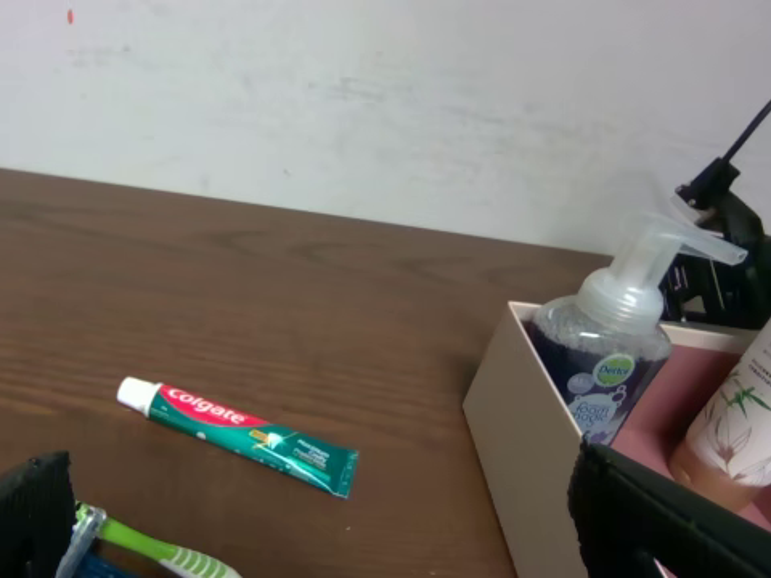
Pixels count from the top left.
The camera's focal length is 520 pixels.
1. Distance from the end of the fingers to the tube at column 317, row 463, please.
The fingertips are 21.1 centimetres from the tube at column 317, row 463.
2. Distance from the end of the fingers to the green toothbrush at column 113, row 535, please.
The fingertips are 19.2 centimetres from the green toothbrush at column 113, row 535.
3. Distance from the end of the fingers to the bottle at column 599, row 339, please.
The fingertips are 24.6 centimetres from the bottle at column 599, row 339.
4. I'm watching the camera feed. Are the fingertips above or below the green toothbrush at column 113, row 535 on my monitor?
In the photo, the fingertips are above the green toothbrush at column 113, row 535.
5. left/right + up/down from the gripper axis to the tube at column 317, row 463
The in-plane displacement from the gripper axis to the tube at column 317, row 463 amounts to 0.3 centimetres right and 14.7 centimetres down.
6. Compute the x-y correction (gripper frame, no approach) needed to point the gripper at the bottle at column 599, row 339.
The in-plane displacement from the gripper axis to the bottle at column 599, row 339 amounts to 15.8 centimetres right and 7.7 centimetres down.
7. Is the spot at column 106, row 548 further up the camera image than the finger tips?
No.
